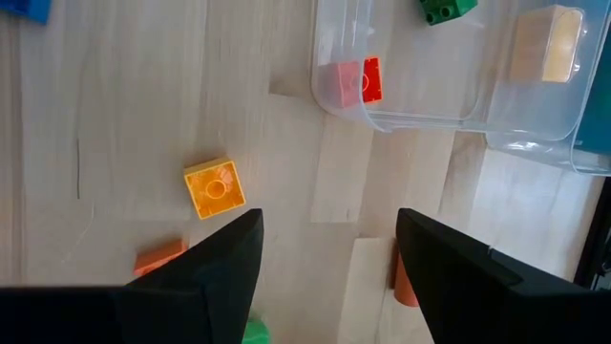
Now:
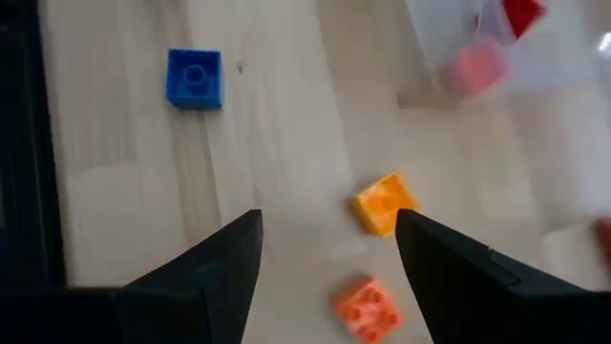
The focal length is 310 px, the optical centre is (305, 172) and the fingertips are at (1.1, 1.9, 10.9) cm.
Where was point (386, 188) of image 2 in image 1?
[218, 173]
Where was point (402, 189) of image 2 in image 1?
[234, 178]
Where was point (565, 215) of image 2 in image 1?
[377, 227]
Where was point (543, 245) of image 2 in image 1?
[353, 247]
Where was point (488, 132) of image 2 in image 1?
[345, 143]
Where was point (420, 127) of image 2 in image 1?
[283, 118]
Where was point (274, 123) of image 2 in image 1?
[118, 66]
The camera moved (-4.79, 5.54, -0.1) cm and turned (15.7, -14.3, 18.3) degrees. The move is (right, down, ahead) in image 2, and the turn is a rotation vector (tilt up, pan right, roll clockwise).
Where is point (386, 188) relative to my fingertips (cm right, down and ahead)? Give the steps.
Match in image 1: (218, 173)
Lens distortion: small
With the camera's turn undone = (218, 173) rotated by (-15.7, 14.3, -18.3) degrees = (313, 273)
Disparity in y = 273 - 188 = 85 px
Pixels from centre = 273 - 172 = 101 px
Depth = (focal length * move down - pixels from centre * move ahead) / disparity = (310 * 5.54 - 101 * (-0.1)) / 85 = (1717.4 - (-10.1)) / 85 = 1727.5 / 85 = 20.3 cm
Right of the camera = (x - centre x) * depth / focal length = (386 - 305) * 20.3 / 310 = 5.3 cm
Down from the camera = (y - centre y) * depth / focal length = (188 - 172) * 20.3 / 310 = 1.0 cm
Offset = (right, down, depth) - fingertips = (5.3, 1.0, 20.3) - (1.1, 1.9, 10.9) = (4.2, -0.9, 9.4) cm
Would the fingertips close on that exact spot? no
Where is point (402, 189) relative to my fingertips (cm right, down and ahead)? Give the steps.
Match in image 1: (234, 178)
Lens distortion: small
With the camera's turn undone = (234, 178) rotated by (-15.7, 14.3, -18.3) degrees = (330, 274)
Disparity in y = 274 - 189 = 85 px
Pixels from centre = 274 - 172 = 102 px
Depth = (focal length * move down - pixels from centre * move ahead) / disparity = (310 * 5.54 - 102 * (-0.1)) / 85 = (1717.4 - (-10.2)) / 85 = 1727.6 / 85 = 20.3 cm
Right of the camera = (x - centre x) * depth / focal length = (402 - 305) * 20.3 / 310 = 6.4 cm
Down from the camera = (y - centre y) * depth / focal length = (189 - 172) * 20.3 / 310 = 1.1 cm
Offset = (right, down, depth) - fingertips = (6.4, 1.1, 20.3) - (1.1, 1.9, 10.9) = (5.3, -0.8, 9.4) cm
Would the fingertips close on that exact spot? no
